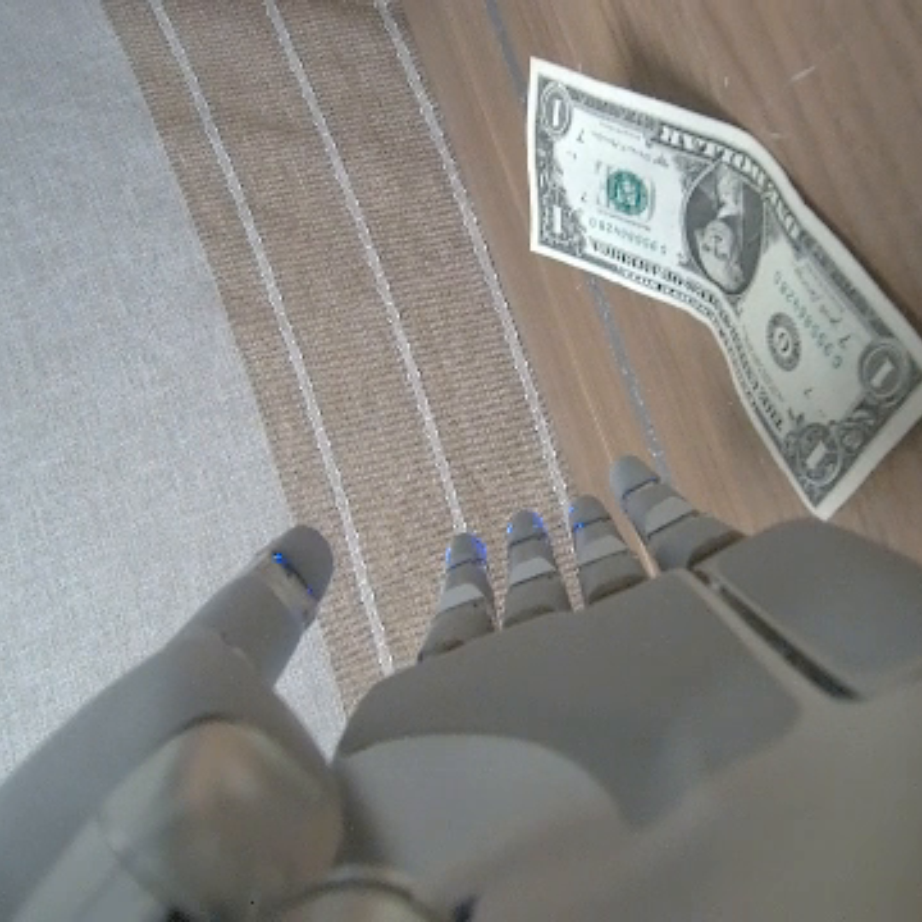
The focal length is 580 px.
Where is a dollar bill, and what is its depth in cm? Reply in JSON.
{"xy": [669, 208], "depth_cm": 18.4}
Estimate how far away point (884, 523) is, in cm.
15.4
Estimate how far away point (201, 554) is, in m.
0.57
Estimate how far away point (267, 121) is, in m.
0.60
